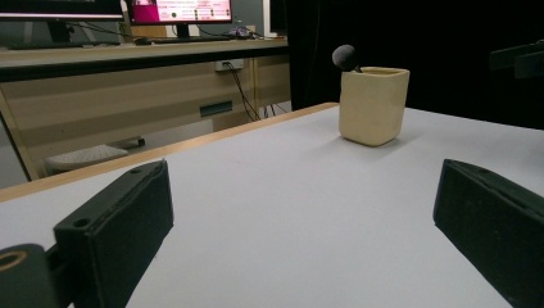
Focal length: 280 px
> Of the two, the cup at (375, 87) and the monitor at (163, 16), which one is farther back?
monitor
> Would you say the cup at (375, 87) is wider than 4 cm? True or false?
True
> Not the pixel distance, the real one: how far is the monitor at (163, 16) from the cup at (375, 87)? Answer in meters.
1.622
